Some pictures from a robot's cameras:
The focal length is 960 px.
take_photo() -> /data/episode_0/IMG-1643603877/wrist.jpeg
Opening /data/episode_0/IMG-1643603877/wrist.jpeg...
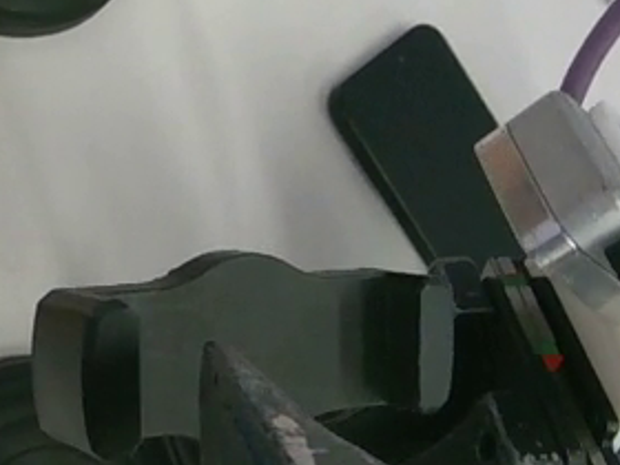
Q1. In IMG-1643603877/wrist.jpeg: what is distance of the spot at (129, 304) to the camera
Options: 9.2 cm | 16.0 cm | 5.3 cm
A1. 16.0 cm

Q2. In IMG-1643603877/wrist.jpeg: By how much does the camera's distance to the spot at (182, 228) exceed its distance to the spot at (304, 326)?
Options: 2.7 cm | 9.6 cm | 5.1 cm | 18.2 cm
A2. 18.2 cm

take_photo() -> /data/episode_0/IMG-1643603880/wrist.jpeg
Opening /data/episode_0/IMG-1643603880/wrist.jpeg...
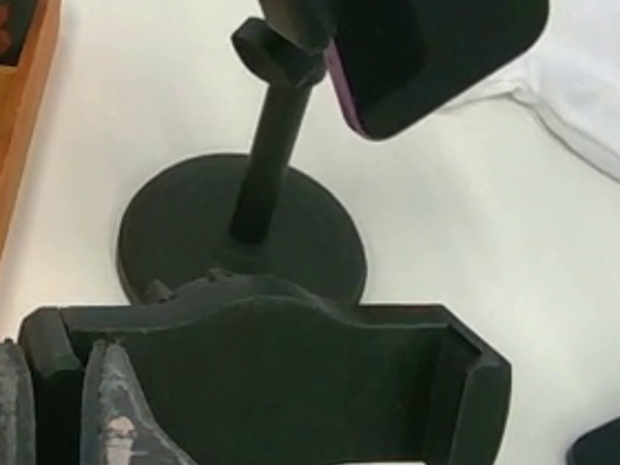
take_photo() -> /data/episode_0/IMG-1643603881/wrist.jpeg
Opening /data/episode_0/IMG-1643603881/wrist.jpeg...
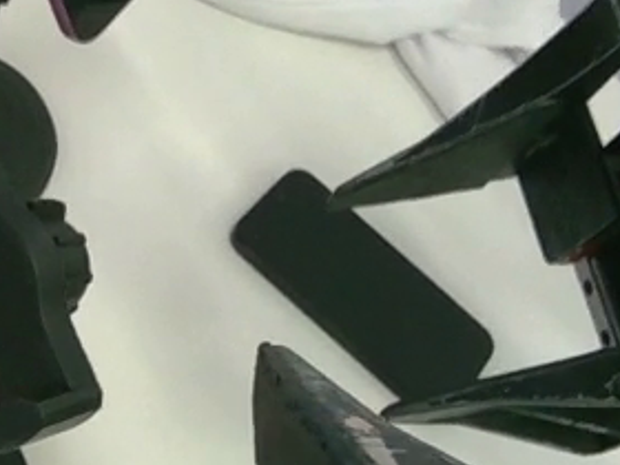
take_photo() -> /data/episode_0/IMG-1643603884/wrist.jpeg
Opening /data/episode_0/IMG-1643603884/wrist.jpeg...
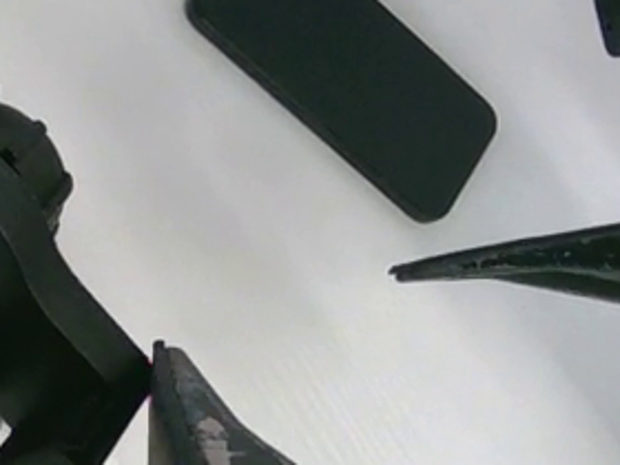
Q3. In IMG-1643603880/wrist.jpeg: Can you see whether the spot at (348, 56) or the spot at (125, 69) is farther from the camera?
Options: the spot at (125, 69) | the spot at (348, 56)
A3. the spot at (125, 69)

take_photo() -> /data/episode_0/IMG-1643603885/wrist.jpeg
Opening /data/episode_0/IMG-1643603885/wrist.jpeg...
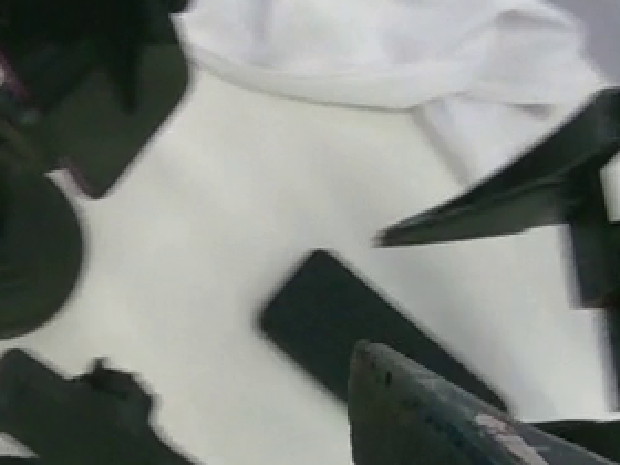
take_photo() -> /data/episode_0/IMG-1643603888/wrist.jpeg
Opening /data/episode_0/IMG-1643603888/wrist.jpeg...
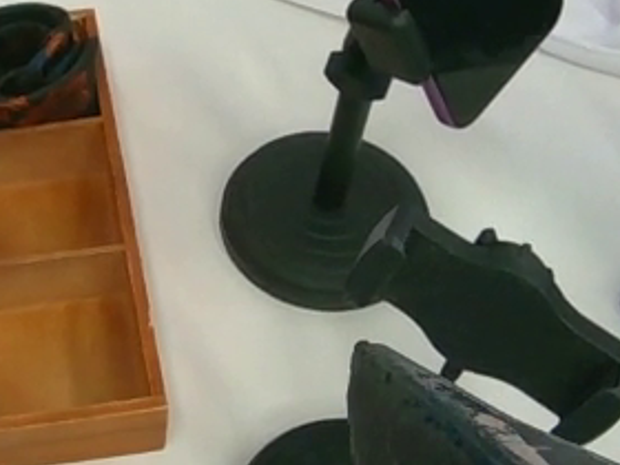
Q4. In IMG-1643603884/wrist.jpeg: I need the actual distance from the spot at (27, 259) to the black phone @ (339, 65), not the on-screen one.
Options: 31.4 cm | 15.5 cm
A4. 31.4 cm

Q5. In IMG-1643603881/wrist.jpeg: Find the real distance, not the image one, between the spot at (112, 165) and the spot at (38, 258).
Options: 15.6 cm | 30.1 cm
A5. 30.1 cm

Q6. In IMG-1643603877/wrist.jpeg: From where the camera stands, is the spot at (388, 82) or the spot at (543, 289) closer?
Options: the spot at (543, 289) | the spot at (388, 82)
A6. the spot at (543, 289)

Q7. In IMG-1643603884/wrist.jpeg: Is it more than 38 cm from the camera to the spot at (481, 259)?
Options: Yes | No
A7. No

